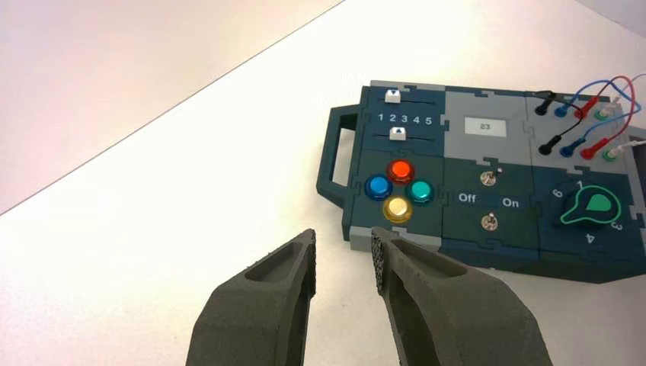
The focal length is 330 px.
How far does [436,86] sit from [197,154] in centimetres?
38.0

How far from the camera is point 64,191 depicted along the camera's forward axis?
0.538 metres

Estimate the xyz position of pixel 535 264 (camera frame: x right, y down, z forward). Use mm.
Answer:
(233, 88, 358)

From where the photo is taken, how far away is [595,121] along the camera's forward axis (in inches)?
15.60

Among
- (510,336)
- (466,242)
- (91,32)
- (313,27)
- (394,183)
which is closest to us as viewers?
(510,336)

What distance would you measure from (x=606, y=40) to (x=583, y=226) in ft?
1.356

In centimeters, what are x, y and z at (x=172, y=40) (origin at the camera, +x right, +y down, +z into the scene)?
(-24.1, -23.4, 53.0)

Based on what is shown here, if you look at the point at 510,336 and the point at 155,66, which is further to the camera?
the point at 155,66

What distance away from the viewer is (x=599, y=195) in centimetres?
33.9

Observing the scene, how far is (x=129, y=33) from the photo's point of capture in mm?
490

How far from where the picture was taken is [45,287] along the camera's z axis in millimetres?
474

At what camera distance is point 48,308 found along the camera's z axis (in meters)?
0.460

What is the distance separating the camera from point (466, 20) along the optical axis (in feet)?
1.977

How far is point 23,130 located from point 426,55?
668 mm

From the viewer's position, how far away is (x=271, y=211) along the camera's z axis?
19.14 inches

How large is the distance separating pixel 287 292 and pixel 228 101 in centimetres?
55.1

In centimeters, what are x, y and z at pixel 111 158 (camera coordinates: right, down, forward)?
(-35.6, -4.4, 55.5)

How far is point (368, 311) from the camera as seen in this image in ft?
1.368

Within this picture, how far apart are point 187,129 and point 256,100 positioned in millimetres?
127

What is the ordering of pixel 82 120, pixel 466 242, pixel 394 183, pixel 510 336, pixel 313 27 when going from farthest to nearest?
pixel 313 27 → pixel 82 120 → pixel 394 183 → pixel 466 242 → pixel 510 336

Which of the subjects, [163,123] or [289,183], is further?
[163,123]

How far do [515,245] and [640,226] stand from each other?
0.130 meters

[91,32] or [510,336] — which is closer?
[510,336]
